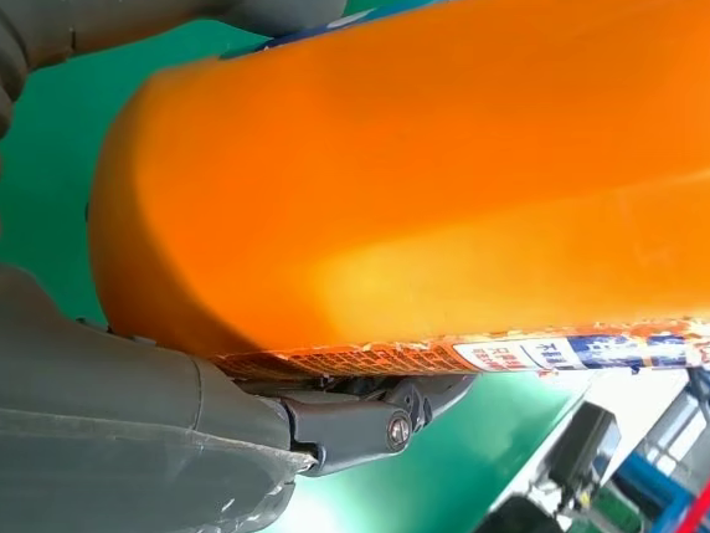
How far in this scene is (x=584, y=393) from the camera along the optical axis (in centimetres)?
73.9

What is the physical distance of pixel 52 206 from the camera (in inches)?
8.50

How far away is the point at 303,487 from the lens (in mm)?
421

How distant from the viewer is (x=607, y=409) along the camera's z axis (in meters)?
0.855

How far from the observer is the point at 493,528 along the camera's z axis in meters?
0.725
